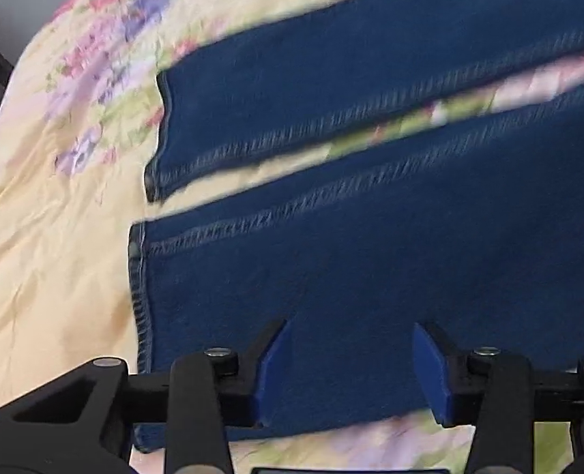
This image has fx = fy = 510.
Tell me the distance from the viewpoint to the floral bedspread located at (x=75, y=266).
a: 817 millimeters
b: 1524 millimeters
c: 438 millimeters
c: 438 millimeters
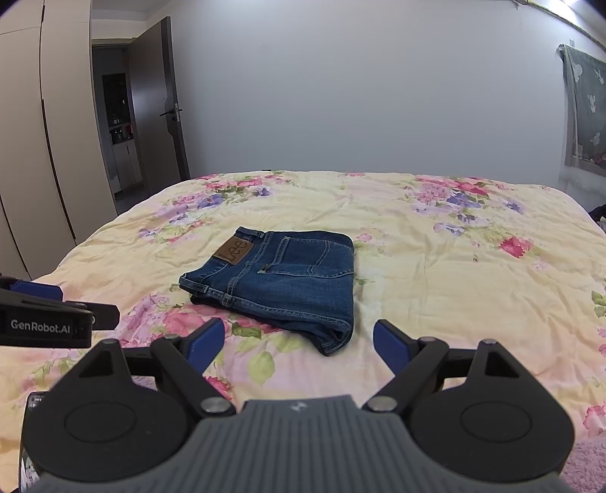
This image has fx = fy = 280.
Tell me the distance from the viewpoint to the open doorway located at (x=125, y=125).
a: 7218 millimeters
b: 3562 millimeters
b: 3562 millimeters
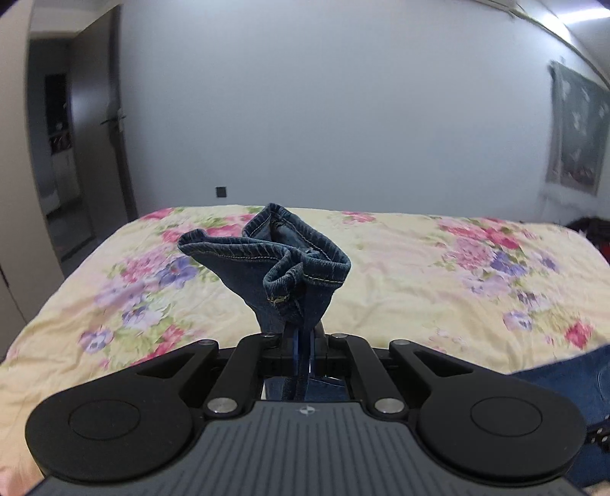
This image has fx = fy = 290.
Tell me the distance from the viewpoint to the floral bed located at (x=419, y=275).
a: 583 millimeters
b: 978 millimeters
a: 583 millimeters
